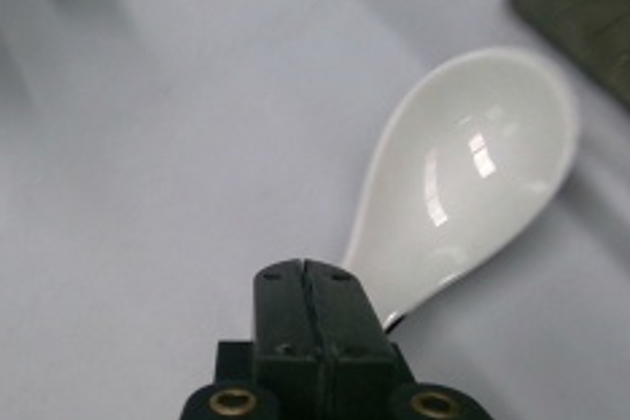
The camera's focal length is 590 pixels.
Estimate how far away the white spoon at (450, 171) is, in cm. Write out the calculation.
Physical size ≈ 4.2 cm
Opposite edges: (396, 106), (508, 241)
Size in the image = sqrt((508 - 396)^2 + (241 - 106)^2) = 175 px
Distance from the camera = focal length * physical size / size in the image = 590 * 4.2 / 175 = 14.2 cm
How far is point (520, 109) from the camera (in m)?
0.134
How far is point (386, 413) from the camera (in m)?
0.069
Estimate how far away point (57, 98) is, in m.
0.191
